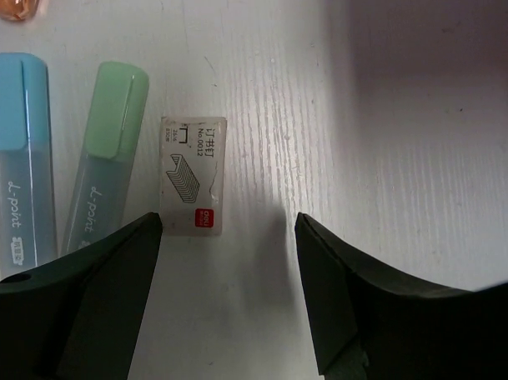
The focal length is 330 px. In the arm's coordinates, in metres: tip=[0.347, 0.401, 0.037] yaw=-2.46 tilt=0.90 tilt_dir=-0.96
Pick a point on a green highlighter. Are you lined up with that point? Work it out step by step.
Green highlighter: at (121, 86)
Where the gripper would land, going straight down: (225, 217)
Offset right in the image ~ -0.049 m
Offset up in the image ~ 0.062 m
Image right, in the arm's axes = (cos(yaw), sin(yaw)) = (cos(-2.46), sin(-2.46)) = (-0.777, -0.630)
Image up, in the arm's axes = (-sin(yaw), cos(yaw)) = (0.630, -0.777)
Move = offset right * image right + offset up * image up = -0.049 * (-0.777, -0.630) + 0.062 * (0.630, -0.777) = (0.077, -0.017) m
Goal = tip + move = (0.347, 0.401) + (0.077, -0.017) = (0.424, 0.384) m
Length of the move = sqrt(0.077**2 + (-0.017)**2) = 0.079 m
Lined up (within 0.02 m)? 0.079 >= 0.02, so no
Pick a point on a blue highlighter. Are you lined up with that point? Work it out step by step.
Blue highlighter: at (17, 76)
Where the gripper would land, going straight down: (225, 217)
Offset right in the image ~ -0.094 m
Offset up in the image ~ 0.065 m
Image right, in the arm's axes = (cos(yaw), sin(yaw)) = (cos(-2.46), sin(-2.46)) = (-0.777, -0.630)
Image up, in the arm's axes = (-sin(yaw), cos(yaw)) = (0.630, -0.777)
Move = offset right * image right + offset up * image up = -0.094 * (-0.777, -0.630) + 0.065 * (0.630, -0.777) = (0.114, 0.009) m
Goal = tip + move = (0.347, 0.401) + (0.114, 0.009) = (0.461, 0.410) m
Length of the move = sqrt(0.114**2 + 0.009**2) = 0.114 m
Lined up (within 0.02 m)? 0.114 >= 0.02, so no
